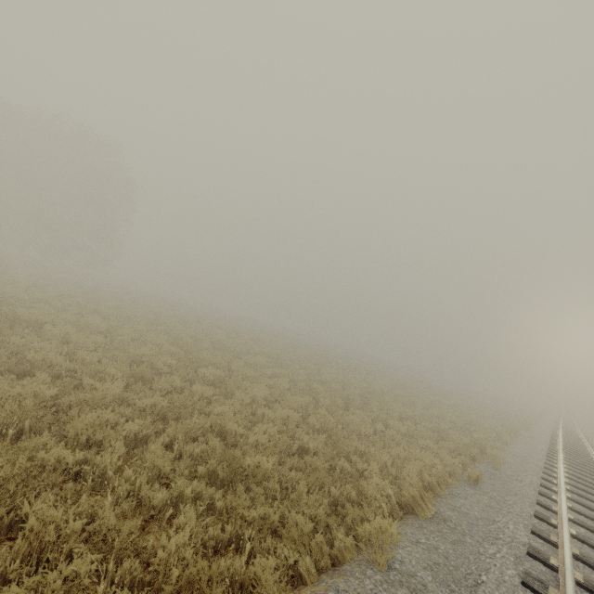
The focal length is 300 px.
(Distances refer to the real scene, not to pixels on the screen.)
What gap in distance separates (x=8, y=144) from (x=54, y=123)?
5.19 meters

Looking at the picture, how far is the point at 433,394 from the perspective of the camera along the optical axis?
86.6 ft

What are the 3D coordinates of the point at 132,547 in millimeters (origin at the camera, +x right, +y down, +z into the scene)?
(-1776, 2696, 3201)

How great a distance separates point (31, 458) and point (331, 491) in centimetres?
481

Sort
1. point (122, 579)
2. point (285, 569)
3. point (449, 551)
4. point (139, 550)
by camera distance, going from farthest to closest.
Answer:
point (449, 551) → point (285, 569) → point (139, 550) → point (122, 579)

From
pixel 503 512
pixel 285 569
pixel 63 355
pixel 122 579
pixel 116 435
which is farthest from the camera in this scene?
pixel 63 355

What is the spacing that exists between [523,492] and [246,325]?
3341cm

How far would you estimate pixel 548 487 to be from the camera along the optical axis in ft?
28.5

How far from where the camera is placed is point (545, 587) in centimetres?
408

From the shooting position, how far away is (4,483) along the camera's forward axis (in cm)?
332

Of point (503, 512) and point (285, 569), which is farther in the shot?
point (503, 512)

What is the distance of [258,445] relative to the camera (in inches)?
272

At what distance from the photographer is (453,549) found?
15.2 ft

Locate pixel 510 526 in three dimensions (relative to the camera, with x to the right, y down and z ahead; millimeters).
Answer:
(4122, 4426, 5723)

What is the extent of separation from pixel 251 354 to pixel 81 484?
14144 millimetres

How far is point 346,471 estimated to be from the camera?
6.87 meters

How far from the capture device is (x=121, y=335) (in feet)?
41.0

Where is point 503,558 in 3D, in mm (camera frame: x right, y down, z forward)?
(3189, 4034, 4586)

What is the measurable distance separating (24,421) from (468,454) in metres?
12.2

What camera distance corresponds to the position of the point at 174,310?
90.7 ft

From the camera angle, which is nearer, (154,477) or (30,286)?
(154,477)

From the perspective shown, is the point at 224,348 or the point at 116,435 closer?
the point at 116,435
